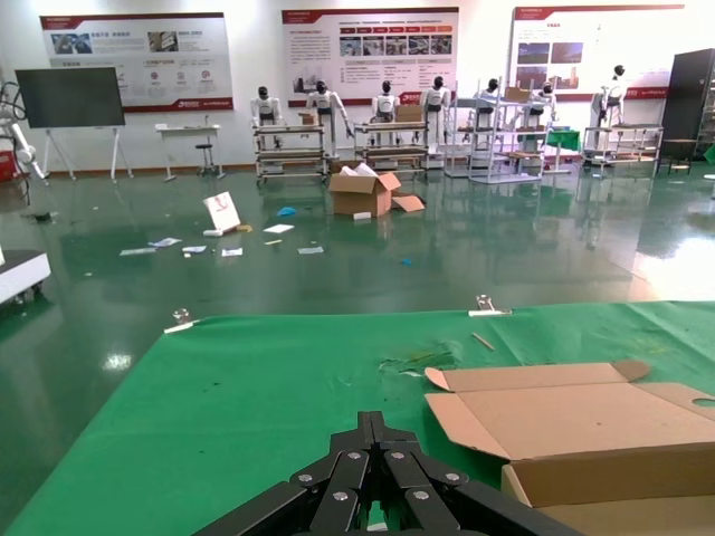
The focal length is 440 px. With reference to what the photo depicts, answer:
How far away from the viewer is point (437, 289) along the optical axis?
2688mm

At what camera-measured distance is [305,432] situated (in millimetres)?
514

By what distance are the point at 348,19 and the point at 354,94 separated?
35.37 inches

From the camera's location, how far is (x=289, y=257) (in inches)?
128.73

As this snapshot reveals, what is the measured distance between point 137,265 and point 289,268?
3.637 ft

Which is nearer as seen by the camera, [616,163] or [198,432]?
[198,432]

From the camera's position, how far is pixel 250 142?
5.925 meters

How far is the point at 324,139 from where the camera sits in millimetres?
5562

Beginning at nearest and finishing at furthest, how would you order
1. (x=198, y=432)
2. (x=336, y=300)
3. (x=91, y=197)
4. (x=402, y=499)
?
(x=402, y=499) < (x=198, y=432) < (x=336, y=300) < (x=91, y=197)

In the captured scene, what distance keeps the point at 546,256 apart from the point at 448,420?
2971 mm

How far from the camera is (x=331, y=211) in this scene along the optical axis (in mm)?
4452

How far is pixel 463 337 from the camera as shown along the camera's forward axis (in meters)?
0.722

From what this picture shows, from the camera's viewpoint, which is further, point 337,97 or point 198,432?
point 337,97

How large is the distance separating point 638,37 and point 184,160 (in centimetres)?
621.0

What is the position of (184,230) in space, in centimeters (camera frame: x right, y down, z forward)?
(-153.5, -31.9, 396.0)

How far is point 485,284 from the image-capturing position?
9.003 feet

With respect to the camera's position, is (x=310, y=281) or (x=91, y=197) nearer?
(x=310, y=281)

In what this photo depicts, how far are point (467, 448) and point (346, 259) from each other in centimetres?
277.0

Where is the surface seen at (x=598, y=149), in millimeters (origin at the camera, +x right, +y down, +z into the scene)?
(3268, -1566, 5828)

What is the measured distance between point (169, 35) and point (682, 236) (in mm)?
5922

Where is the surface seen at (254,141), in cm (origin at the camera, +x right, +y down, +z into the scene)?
(-132.9, -165.2, 580.3)

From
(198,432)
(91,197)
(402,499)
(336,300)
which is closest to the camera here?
(402,499)

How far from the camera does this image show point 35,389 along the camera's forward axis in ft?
5.737
